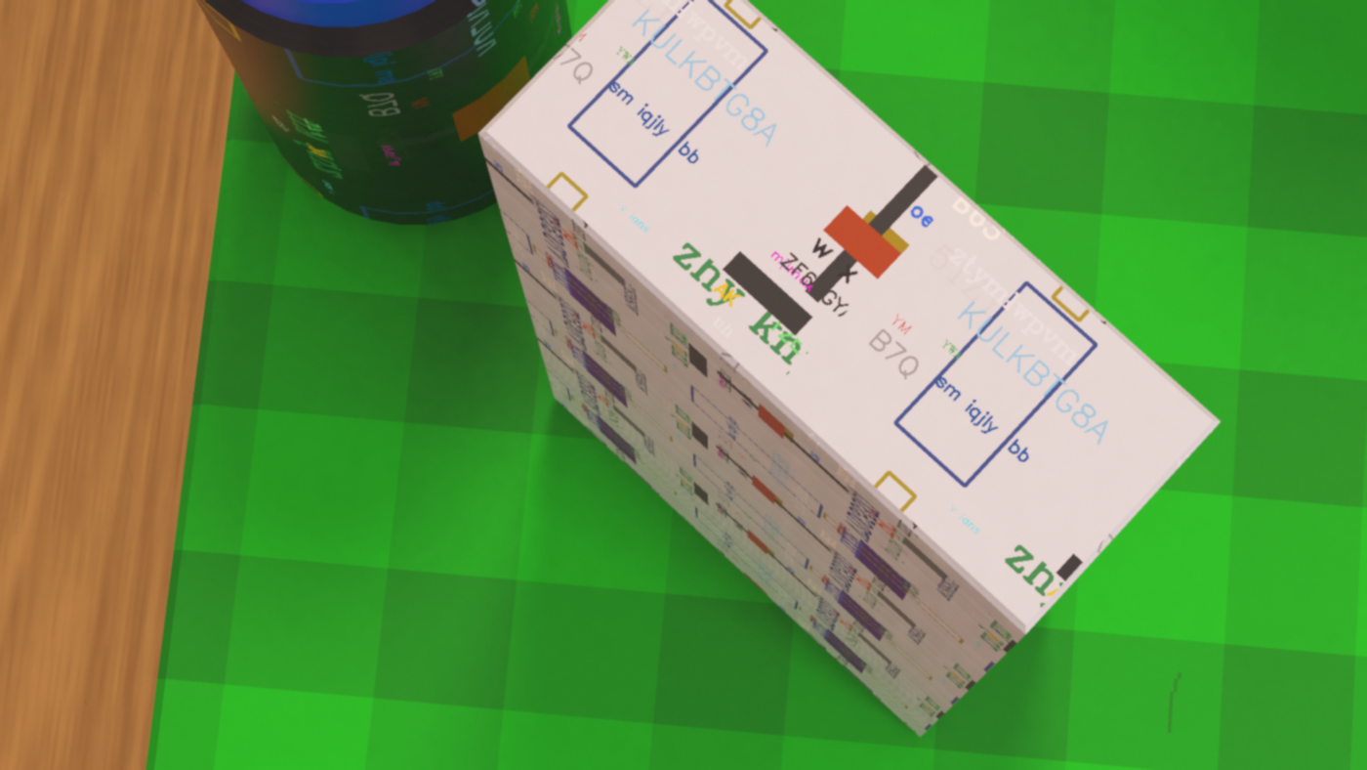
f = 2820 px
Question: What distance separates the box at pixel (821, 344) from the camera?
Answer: 34.9 cm

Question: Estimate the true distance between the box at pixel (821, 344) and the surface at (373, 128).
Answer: 14.1 cm

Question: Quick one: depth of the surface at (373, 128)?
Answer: 46.6 cm

